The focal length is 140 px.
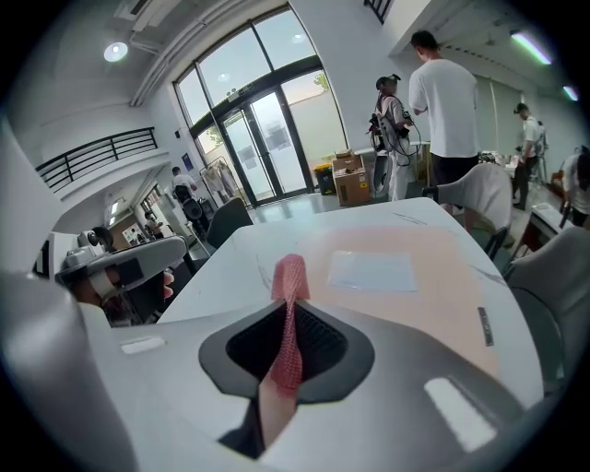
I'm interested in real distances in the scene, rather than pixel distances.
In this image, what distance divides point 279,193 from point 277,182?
0.860 feet

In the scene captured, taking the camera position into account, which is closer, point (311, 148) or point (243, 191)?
point (311, 148)

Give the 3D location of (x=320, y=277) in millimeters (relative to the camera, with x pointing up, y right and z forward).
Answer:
(-79, 47, 237)

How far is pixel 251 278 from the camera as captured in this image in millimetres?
291

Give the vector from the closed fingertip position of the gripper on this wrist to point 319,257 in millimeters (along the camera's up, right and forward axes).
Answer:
(1, 60, 173)

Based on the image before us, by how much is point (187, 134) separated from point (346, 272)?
441.3 cm

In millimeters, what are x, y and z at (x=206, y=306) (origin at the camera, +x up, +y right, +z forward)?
(-161, -187, 254)

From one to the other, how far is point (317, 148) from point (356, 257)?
9.221 feet

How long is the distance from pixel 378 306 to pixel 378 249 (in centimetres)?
11.5

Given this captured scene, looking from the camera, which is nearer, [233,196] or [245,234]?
[245,234]

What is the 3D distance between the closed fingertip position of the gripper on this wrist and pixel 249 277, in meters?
0.214

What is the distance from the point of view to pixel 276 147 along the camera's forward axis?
8.639 ft

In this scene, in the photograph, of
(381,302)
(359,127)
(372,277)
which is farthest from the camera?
(359,127)

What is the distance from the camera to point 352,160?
1.938 metres

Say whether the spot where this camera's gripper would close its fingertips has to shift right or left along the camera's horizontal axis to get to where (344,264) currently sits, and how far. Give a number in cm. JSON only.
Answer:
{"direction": "right", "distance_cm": 9.9}

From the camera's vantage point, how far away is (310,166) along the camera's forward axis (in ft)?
8.889

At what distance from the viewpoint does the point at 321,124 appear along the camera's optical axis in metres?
2.205

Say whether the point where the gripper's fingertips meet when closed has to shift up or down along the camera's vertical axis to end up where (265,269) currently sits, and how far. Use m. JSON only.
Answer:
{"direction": "down", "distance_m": 0.031}

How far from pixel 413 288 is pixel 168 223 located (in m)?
6.001

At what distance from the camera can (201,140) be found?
2785 mm

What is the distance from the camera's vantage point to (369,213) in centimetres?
34.8

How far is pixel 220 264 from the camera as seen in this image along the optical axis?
1.250 ft

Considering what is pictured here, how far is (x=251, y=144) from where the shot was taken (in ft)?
8.740

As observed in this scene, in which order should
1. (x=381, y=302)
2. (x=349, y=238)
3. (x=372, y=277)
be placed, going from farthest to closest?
(x=349, y=238), (x=372, y=277), (x=381, y=302)

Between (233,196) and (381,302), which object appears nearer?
(381,302)

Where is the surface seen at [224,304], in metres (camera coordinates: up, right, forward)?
(-0.147, -0.139, 0.248)

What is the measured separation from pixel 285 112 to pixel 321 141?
896 millimetres
